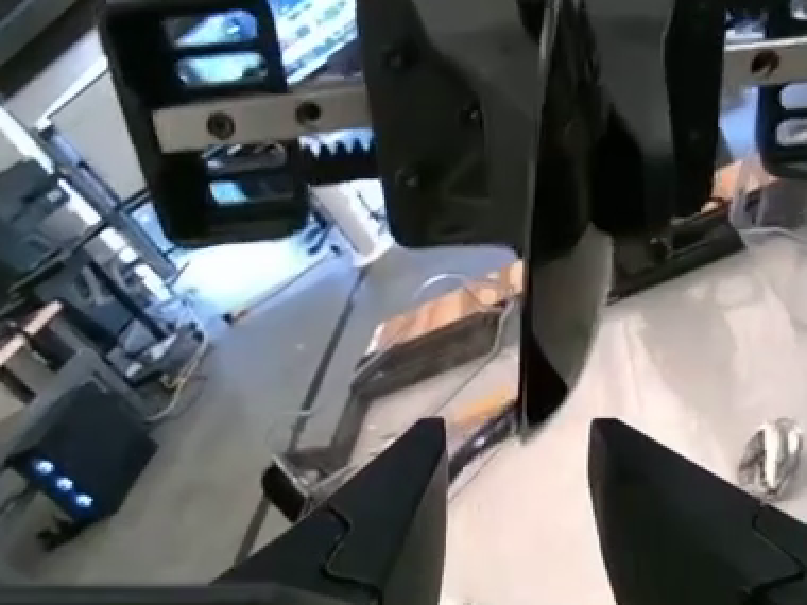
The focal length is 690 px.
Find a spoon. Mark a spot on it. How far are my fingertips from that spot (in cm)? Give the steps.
Where the fingertips would meet: at (516, 449), depth ≈ 11.0 cm
Spoon: at (769, 461), depth ≈ 43.5 cm
Ahead = object depth - fingertip depth = 43.5 - 11.0 = 32.5 cm
Right of the fingertips ≈ 19.1 cm
Down from the fingertips ≈ 6.5 cm
Total distance = sqrt(ahead^2 + right^2 + down^2) = sqrt(32.5^2 + 19.1^2 + 6.5^2) = 38.3 cm
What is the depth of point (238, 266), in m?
4.966
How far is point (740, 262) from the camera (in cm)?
63.7
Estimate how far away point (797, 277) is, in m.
0.572
